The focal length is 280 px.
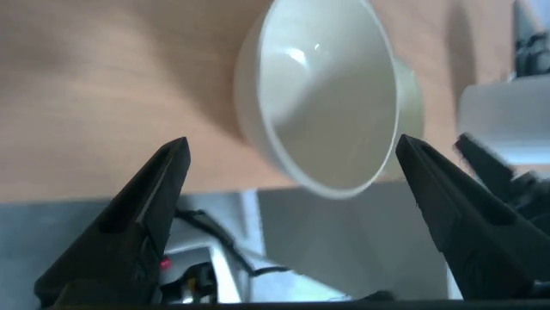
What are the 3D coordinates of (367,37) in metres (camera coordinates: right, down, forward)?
(0.071, -0.093, 0.214)

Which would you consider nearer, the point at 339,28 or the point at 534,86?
the point at 339,28

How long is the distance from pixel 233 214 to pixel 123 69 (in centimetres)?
90.6

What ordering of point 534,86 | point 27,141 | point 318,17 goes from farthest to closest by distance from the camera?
1. point 534,86
2. point 318,17
3. point 27,141

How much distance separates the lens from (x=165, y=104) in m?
0.17

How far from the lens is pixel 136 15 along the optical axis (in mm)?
158

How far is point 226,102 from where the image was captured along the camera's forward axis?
7.81 inches

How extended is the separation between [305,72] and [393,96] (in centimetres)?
7.3

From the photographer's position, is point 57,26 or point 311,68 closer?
point 57,26

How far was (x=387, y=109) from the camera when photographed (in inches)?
8.85

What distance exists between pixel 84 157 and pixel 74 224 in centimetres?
71.3

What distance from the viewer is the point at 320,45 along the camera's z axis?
223mm

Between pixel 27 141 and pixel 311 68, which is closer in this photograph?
pixel 27 141

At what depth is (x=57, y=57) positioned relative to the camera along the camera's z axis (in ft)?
0.45

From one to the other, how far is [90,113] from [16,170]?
42 millimetres

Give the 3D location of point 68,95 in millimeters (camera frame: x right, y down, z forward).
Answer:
(-106, -33, 142)

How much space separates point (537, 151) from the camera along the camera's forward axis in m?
0.45

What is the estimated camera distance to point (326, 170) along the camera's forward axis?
0.21 m

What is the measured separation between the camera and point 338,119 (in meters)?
0.23

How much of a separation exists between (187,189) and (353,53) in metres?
0.17

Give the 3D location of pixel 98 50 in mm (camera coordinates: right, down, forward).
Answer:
(-94, -58, 148)

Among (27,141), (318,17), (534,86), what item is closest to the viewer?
(27,141)

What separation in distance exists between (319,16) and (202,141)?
0.406 feet
